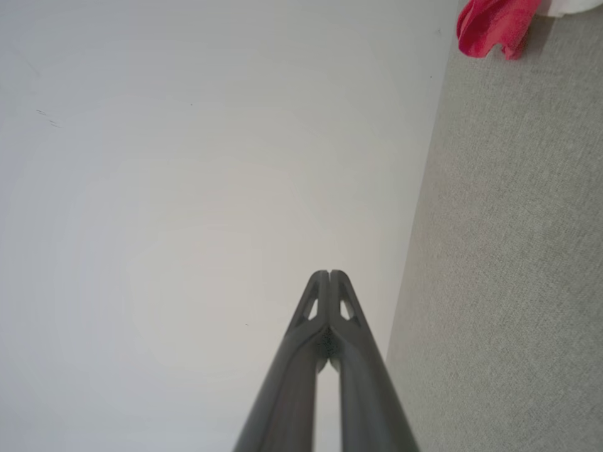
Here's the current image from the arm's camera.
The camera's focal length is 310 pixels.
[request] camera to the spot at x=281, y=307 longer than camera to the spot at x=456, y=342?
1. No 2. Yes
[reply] 2. Yes
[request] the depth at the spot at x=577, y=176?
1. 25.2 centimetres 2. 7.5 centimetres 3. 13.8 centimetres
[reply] 3. 13.8 centimetres
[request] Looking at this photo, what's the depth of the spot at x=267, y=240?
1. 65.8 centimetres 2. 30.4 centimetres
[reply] 1. 65.8 centimetres
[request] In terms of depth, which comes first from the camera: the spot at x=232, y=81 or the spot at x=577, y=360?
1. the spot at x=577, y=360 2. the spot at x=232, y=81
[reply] 1. the spot at x=577, y=360
